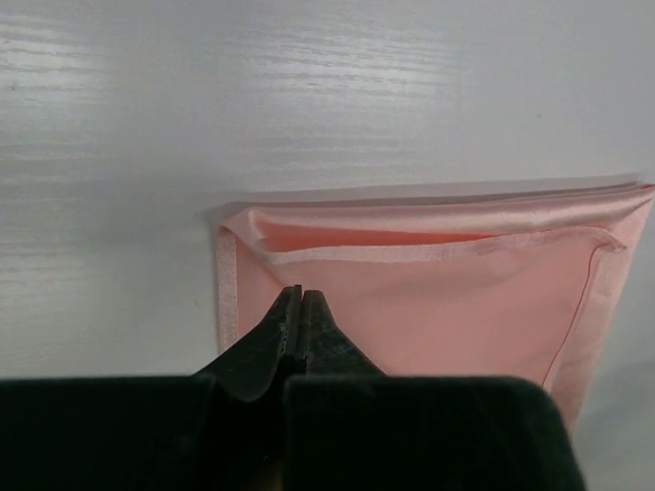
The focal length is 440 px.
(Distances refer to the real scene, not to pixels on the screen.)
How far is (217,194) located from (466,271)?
0.129 metres

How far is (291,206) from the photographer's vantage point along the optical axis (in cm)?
18.6

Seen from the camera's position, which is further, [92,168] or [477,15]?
[477,15]

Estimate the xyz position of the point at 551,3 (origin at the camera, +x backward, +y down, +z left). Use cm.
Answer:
(-19.5, -10.7, -9.9)

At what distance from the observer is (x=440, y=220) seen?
0.678 ft

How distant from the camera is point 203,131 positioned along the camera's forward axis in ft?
0.532

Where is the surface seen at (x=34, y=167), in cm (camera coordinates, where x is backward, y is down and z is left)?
(-14.6, -2.7, 10.0)

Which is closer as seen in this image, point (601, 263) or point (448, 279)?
point (448, 279)

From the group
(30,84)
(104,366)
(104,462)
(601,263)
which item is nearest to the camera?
(104,462)

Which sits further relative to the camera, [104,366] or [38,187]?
[104,366]

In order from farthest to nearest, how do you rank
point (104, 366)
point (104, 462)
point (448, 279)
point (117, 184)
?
point (448, 279)
point (104, 366)
point (117, 184)
point (104, 462)

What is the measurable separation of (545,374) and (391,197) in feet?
0.581

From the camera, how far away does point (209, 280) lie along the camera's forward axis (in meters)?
0.185

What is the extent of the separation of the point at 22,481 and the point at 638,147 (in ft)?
0.998

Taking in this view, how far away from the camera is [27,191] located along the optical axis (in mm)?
148

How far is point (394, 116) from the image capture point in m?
0.188

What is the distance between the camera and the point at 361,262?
200mm

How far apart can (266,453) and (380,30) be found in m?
0.164

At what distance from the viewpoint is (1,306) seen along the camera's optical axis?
0.159 m

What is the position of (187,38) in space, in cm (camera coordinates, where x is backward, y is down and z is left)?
(-14.9, -7.1, 4.8)

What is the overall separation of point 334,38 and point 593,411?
337mm

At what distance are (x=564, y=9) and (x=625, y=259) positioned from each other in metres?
0.153

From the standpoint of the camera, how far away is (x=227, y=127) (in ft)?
0.540
